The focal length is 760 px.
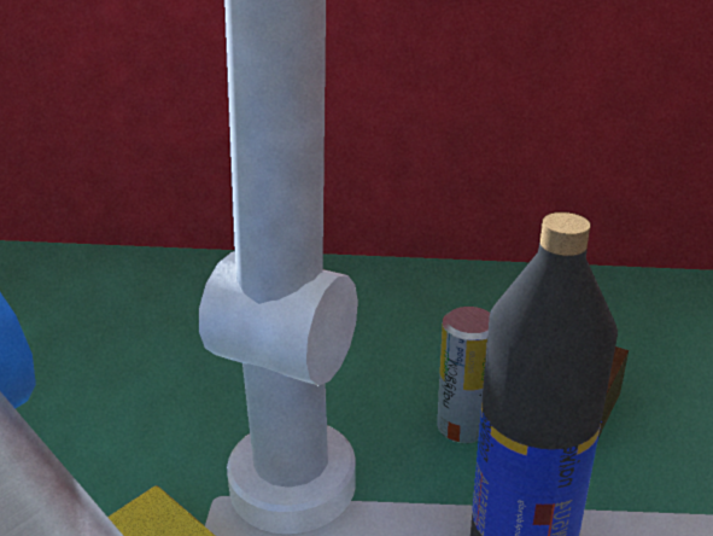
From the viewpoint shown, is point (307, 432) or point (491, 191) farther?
point (491, 191)

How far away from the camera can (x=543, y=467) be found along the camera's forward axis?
546mm

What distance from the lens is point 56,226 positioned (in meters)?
1.13

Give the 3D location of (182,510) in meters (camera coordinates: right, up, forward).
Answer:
(-0.150, -0.208, 0.661)

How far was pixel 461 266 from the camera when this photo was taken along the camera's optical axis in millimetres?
1071

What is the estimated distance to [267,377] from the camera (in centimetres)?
61.2

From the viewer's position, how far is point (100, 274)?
106.4cm

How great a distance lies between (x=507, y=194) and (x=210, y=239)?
1.407 feet

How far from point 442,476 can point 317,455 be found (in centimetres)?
13.4

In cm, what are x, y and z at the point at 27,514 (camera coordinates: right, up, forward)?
(-13.3, -10.0, 31.1)

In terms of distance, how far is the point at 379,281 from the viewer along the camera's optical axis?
1037mm

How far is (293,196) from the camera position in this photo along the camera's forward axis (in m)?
0.55

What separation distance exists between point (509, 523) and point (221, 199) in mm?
653

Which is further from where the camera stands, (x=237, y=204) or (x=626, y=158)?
(x=626, y=158)

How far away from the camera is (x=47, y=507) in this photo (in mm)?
317

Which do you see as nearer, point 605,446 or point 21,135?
point 605,446

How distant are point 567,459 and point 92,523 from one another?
0.34 meters
